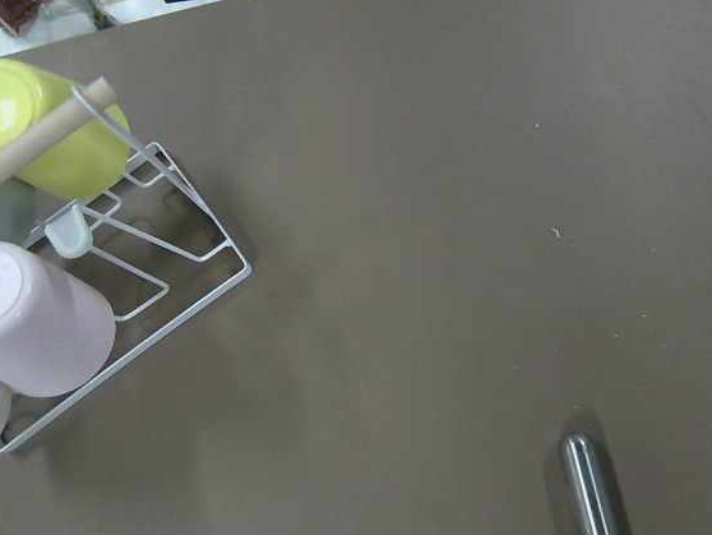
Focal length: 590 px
Query: Point x=683, y=404 — depth?
a. 24 cm
b. 8 cm
c. 40 cm
d. 14 cm
Result: c
Query: So which is further, point x=89, y=110 or point x=392, y=427?
a. point x=89, y=110
b. point x=392, y=427
Result: b
Query: Does point x=680, y=79 fall at a range of less than 32 cm from the camera?
a. Yes
b. No
Result: b
Query: Estimate how far from the lens point x=14, y=96 is.
a. 32 cm
b. 70 cm
Result: a
Query: I'm wondering how far point x=683, y=404 is from point x=82, y=479.
a. 43 cm
b. 27 cm
Result: a
Query: Give me the depth of point x=82, y=479.
a. 22 cm
b. 43 cm
Result: b
Query: Where along the depth axis is point x=363, y=207, counting from the camera?
a. 46 cm
b. 97 cm
c. 206 cm
Result: a
